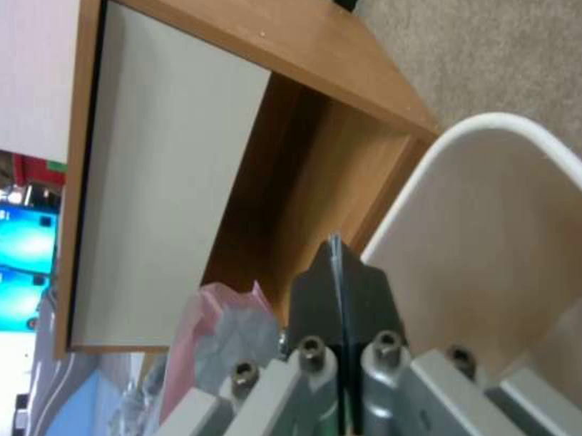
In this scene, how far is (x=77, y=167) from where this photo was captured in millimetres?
333

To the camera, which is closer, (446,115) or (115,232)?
(115,232)

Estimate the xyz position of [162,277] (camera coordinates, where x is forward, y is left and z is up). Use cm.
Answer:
(46.5, 16.8, -5.9)

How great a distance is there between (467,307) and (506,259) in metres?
0.045

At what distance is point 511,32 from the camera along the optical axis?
0.433 metres

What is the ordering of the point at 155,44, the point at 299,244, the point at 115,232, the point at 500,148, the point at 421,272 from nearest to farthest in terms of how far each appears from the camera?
the point at 500,148, the point at 421,272, the point at 155,44, the point at 115,232, the point at 299,244

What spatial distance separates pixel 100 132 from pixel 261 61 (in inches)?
6.33

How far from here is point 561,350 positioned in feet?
1.064

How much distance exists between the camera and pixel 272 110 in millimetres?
738

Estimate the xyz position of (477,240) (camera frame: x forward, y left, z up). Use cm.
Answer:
(23.1, -12.7, -1.1)

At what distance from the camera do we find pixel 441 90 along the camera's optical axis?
51.5 cm

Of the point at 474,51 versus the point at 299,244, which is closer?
the point at 474,51

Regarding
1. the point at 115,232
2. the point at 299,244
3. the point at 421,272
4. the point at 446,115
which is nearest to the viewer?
the point at 421,272

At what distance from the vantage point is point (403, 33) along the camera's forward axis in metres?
0.597

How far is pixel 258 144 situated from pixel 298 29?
339 millimetres

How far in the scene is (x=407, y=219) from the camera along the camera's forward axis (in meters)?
0.211

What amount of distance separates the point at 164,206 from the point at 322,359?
0.351m

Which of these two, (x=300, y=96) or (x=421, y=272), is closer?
(x=421, y=272)

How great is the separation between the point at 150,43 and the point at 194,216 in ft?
0.535

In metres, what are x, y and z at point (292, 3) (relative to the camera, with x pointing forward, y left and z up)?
(0.506, -0.002, 0.231)

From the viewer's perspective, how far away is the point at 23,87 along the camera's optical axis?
628 mm

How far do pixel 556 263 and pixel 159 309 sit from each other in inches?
18.18

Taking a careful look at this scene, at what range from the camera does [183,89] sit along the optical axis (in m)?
0.341
